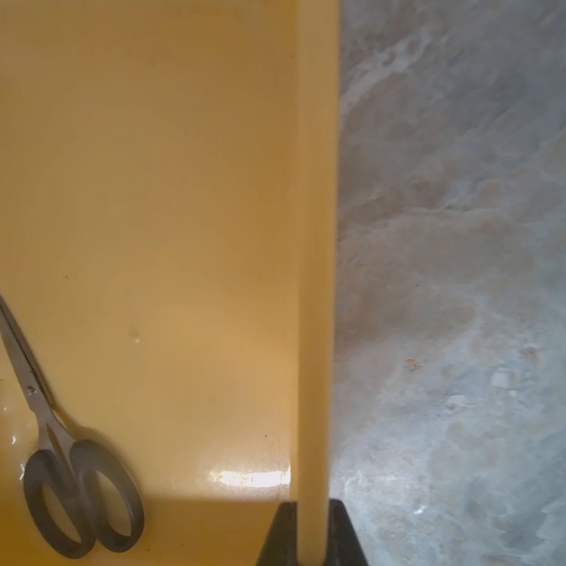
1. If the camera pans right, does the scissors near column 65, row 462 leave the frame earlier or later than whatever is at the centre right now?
earlier
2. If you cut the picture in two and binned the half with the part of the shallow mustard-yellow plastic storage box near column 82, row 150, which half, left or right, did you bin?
left
